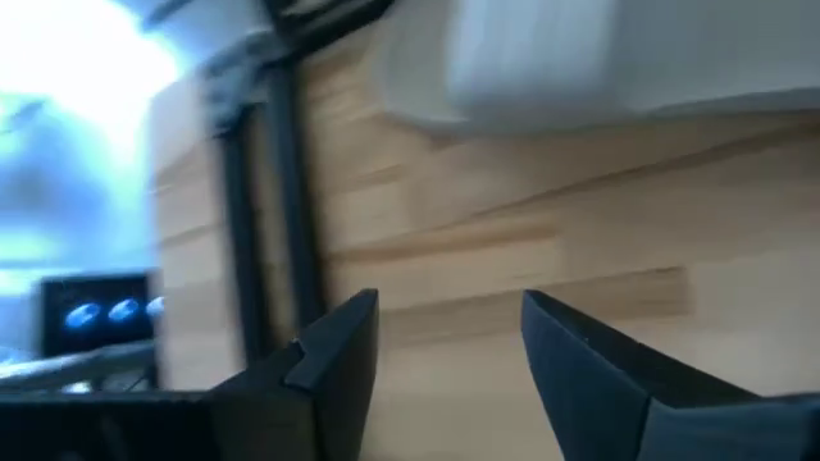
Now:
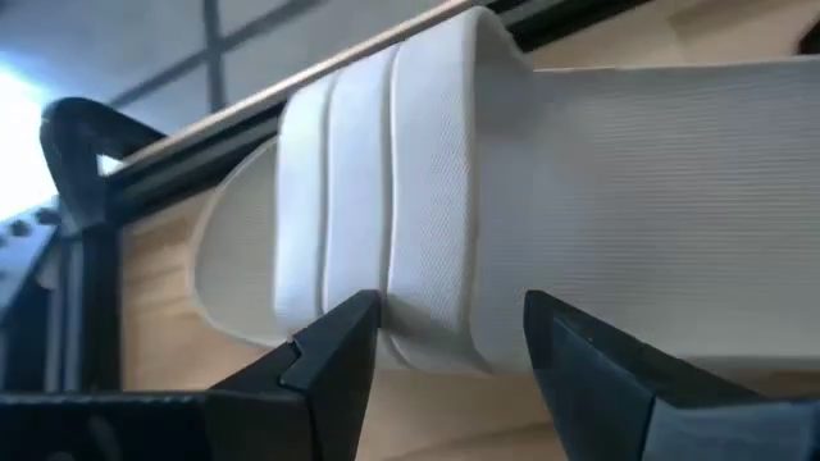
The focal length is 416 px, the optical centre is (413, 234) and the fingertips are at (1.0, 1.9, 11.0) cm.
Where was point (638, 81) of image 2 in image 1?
out of view
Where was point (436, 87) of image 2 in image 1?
out of view
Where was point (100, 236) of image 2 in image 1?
[287, 64]
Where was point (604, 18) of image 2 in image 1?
out of view
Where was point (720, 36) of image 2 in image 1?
out of view
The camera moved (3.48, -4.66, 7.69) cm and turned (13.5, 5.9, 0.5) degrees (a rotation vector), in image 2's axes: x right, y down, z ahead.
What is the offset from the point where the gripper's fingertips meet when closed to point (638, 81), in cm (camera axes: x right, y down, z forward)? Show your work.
Same point in image 1: out of view, so can't triangulate
Depth ≈ 14.6 cm
Right of the camera = (x − centre x) × depth / focal length = (638 − 413) × 14.6 / 416 = 7.9 cm
Down from the camera = (y − centre y) × depth / focal length = (81 − 234) × 14.6 / 416 = -5.4 cm
Offset = (right, down, depth) − fingertips = (7.9, -5.4, 14.6) − (1.0, 1.9, 11.0) = (6.9, -7.3, 3.6) cm
Is that point where the fingertips would close? no
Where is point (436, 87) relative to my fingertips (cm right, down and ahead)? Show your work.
Same point in image 1: out of view, so can't triangulate
Depth ≈ 11.3 cm
Right of the camera = (x − centre x) × depth / focal length = (436 − 413) × 11.3 / 416 = 0.6 cm
Down from the camera = (y − centre y) × depth / focal length = (87 − 234) × 11.3 / 416 = -4.0 cm
Offset = (right, down, depth) − fingertips = (0.6, -4.0, 11.3) − (1.0, 1.9, 11.0) = (-0.4, -5.9, 0.3) cm
Is that point where the fingertips would close? no
